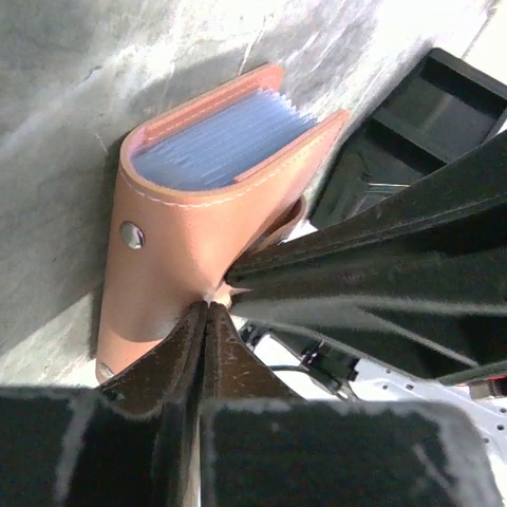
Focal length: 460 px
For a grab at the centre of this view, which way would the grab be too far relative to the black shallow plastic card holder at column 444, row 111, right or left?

left

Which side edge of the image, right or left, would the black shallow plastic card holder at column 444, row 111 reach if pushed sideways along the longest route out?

left

